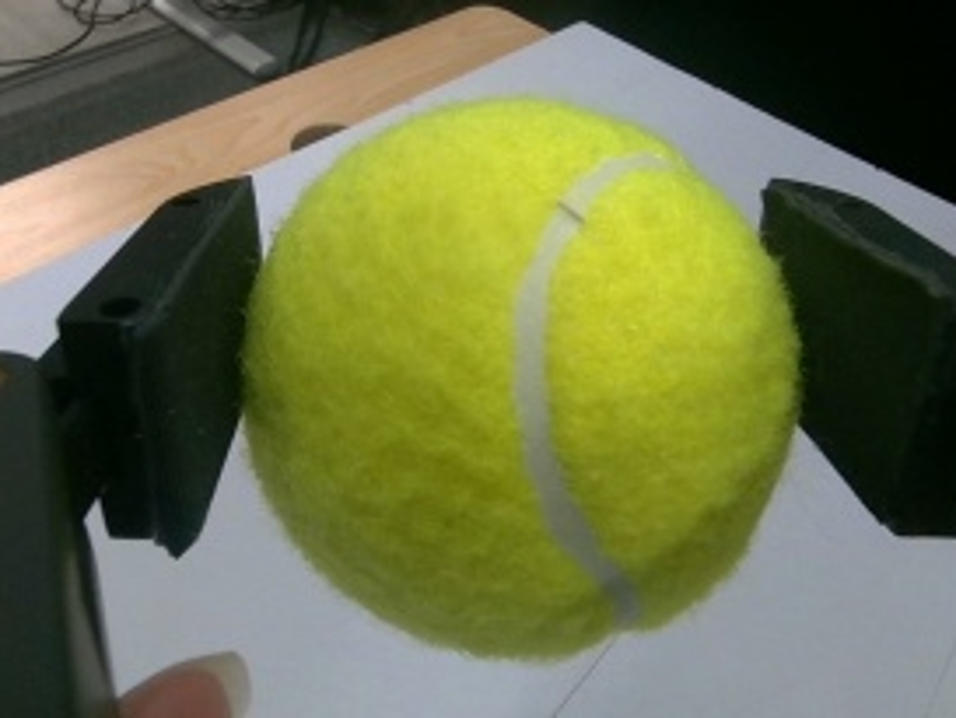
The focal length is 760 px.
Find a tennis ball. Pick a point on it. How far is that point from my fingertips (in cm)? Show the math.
Where the fingertips would meet: pixel (492, 265), depth ~ 10.8 cm
Tennis ball: pixel (523, 344), depth ~ 6.0 cm
Ahead = object depth - fingertip depth = 6.0 - 10.8 = -4.8 cm
Right of the fingertips ~ 0.0 cm
Down from the fingertips ~ 0.8 cm
Distance = sqrt(ahead**2 + right**2 + down**2) = sqrt((-4.8)**2 + 0.0**2 + 0.8**2) = 4.9 cm
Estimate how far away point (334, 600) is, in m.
0.264
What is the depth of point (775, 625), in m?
0.277
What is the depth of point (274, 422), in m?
0.076
